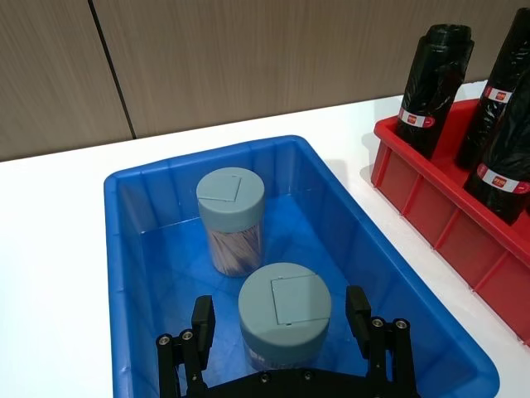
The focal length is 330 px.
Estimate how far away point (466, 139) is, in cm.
36.7
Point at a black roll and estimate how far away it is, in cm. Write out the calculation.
Location: (442, 55)
Endpoints: (415, 149), (451, 24)
Size in pixels = √((451 − 415)² + (149 − 24)²) = 130 px
True size ≈ 10.5 cm
Depth = focal length × true size / size in pixels = 330 × 10.5 / 130 = 26.7 cm
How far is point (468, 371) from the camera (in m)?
0.163
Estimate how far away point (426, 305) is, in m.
0.184
